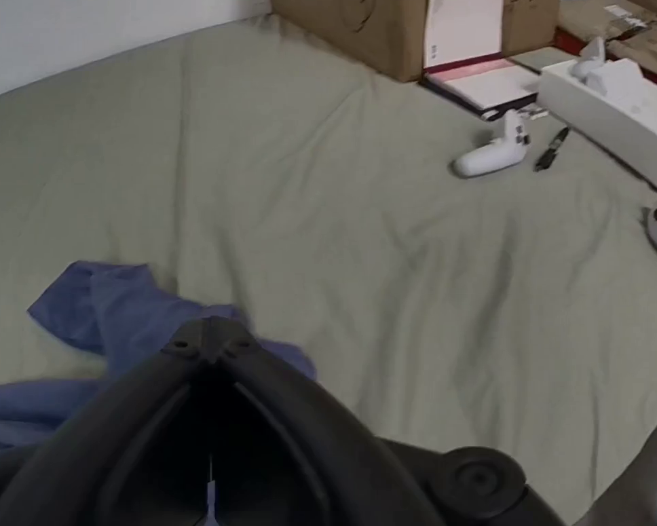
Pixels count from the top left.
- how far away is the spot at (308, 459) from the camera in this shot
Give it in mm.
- 67mm.
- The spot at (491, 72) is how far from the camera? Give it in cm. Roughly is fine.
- 63cm.
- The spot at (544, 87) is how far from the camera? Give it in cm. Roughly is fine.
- 55cm.
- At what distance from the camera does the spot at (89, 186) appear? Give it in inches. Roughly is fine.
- 17in.
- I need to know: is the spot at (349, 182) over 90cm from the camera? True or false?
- False.
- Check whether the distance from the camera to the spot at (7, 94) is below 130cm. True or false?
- True.
